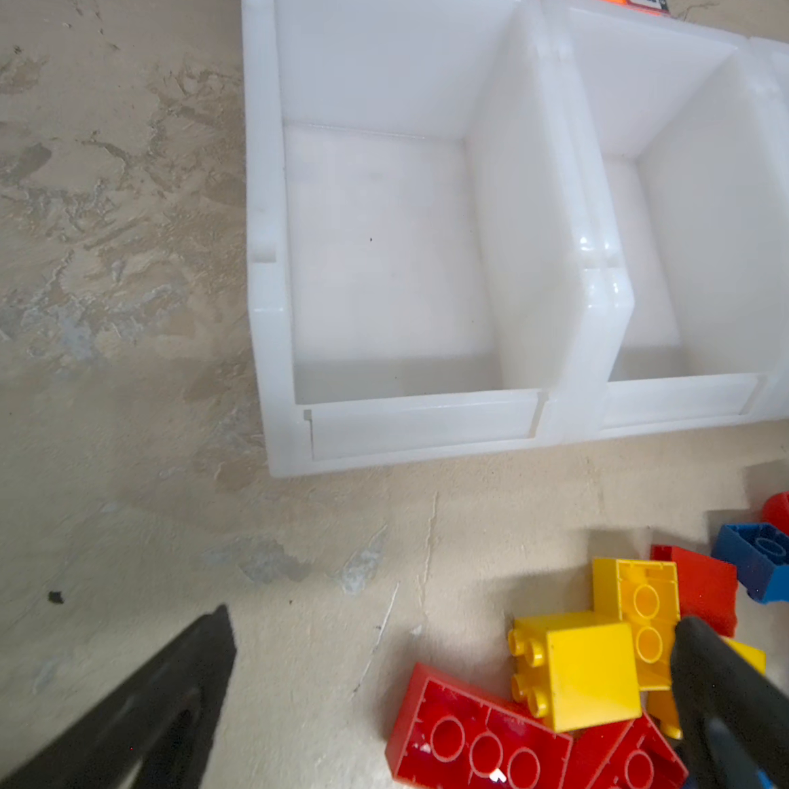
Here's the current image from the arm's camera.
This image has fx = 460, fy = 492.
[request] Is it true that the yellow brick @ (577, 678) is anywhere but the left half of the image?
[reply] Yes.
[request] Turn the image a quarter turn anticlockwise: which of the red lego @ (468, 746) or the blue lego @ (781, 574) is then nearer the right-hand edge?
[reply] The red lego.
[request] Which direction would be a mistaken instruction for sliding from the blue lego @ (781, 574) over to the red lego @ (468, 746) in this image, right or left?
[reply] Right.
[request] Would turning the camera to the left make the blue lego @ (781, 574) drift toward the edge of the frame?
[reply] Yes.
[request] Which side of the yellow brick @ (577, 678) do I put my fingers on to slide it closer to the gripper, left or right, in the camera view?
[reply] Right.
